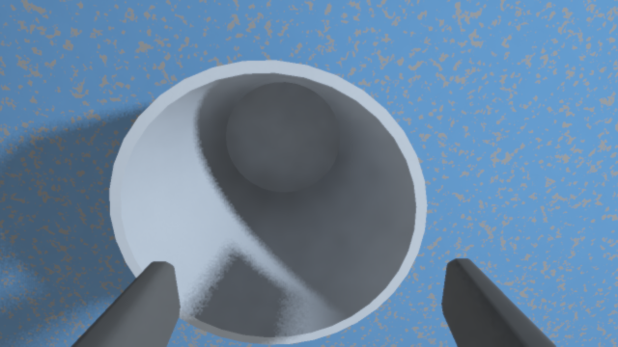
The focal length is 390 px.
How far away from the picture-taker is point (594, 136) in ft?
0.645

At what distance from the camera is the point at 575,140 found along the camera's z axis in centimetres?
19.7

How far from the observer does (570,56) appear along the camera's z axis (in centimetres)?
18.2

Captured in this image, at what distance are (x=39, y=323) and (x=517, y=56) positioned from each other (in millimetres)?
302

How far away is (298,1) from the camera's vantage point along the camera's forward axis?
17.2 centimetres

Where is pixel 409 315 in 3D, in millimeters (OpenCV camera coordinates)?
(61, 87, 235)

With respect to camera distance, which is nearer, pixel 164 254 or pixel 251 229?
pixel 164 254

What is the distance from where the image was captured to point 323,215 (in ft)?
0.566

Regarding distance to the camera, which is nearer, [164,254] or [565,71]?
[164,254]

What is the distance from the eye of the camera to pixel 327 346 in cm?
24.2

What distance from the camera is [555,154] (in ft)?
0.655

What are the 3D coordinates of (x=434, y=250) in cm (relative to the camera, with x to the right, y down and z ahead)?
(7.1, 4.4, 21.9)

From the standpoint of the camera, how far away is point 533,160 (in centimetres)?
20.1

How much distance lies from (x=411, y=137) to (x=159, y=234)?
12.8 centimetres

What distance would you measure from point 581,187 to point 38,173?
0.285 metres

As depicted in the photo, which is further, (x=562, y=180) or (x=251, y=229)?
(x=562, y=180)

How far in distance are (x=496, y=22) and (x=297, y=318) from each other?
0.510 ft
